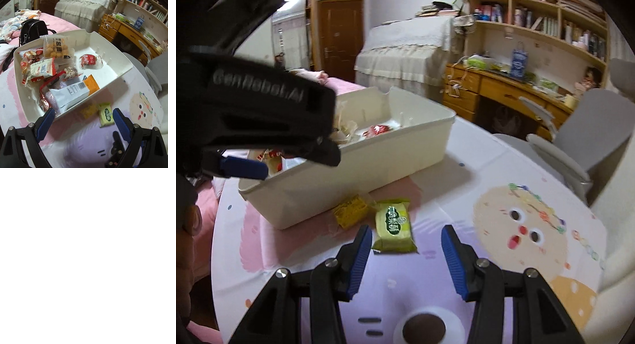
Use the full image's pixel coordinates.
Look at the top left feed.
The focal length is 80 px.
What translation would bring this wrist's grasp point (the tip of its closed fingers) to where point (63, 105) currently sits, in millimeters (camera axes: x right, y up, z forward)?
(-37, 1, 12)

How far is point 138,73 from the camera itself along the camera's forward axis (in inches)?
13.89

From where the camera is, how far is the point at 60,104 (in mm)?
141

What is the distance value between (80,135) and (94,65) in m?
0.236

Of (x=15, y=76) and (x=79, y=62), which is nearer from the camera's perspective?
(x=15, y=76)

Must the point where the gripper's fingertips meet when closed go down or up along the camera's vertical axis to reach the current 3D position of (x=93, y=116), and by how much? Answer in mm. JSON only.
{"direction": "down", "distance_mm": 49}

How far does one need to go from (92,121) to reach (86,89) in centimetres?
9.6

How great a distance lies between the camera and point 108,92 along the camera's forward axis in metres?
0.255

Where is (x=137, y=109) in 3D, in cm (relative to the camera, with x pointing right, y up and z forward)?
(21.1, -9.8, 24.7)

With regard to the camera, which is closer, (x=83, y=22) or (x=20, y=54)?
(x=20, y=54)

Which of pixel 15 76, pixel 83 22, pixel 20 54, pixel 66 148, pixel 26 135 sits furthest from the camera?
pixel 83 22

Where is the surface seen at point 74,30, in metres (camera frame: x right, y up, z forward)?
(-0.037, 0.210, 0.260)

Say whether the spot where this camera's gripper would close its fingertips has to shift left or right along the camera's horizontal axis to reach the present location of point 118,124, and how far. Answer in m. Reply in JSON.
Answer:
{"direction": "right", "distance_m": 0.047}

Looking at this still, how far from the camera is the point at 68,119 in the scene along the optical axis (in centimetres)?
19.2

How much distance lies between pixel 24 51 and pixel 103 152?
0.386 meters

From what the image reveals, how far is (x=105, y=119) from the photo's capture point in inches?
7.60

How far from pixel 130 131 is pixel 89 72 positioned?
23.7 cm

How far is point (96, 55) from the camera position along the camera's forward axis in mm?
332

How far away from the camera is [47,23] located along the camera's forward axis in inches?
28.20

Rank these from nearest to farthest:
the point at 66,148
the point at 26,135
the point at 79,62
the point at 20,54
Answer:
the point at 26,135 < the point at 66,148 < the point at 20,54 < the point at 79,62

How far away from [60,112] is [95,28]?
5.013ft

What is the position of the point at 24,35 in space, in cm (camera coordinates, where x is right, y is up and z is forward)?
(-39.0, 32.8, 33.6)

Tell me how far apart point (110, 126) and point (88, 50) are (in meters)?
0.317

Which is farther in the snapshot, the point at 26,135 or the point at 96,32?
the point at 96,32

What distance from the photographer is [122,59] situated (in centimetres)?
25.0

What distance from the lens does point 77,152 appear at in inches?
5.92

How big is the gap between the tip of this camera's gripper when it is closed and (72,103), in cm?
3.1
